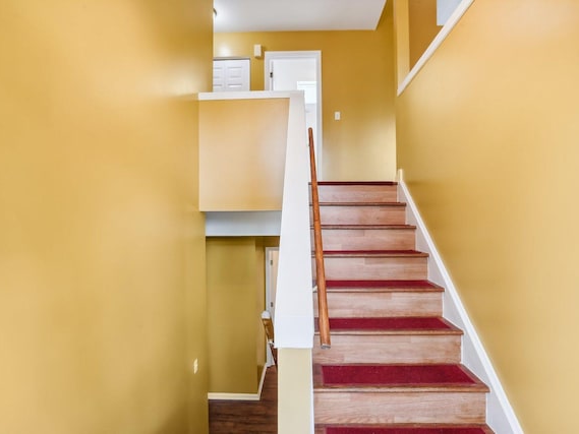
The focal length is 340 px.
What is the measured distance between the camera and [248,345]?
4567 millimetres

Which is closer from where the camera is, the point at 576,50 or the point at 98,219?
the point at 576,50

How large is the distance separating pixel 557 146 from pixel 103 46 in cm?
195

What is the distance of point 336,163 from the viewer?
486 cm

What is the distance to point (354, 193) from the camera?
3.24 meters

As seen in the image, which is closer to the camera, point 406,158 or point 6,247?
point 6,247

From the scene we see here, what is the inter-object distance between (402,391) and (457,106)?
1667 mm

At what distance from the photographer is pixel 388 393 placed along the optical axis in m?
1.70

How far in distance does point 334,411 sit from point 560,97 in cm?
167

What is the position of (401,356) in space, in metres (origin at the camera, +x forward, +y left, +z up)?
(1.96, -0.65, -0.81)

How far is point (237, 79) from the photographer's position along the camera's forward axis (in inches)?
195

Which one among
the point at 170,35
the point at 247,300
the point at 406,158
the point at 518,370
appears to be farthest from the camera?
the point at 247,300

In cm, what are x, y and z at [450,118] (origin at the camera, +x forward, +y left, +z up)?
(216, -104, 64)

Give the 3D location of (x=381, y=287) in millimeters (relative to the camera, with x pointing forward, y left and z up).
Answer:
(2248, -614, -470)

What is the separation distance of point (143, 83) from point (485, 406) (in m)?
2.51

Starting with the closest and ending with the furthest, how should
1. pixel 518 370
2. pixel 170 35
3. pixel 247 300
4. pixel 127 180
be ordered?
pixel 518 370, pixel 127 180, pixel 170 35, pixel 247 300

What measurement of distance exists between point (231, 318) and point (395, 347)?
3.03m

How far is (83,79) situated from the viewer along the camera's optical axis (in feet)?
4.82

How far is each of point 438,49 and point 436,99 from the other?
0.33 metres

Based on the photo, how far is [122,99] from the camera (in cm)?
176

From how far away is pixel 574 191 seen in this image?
1119 millimetres

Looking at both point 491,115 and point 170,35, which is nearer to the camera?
point 491,115

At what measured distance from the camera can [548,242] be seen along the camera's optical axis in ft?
4.09
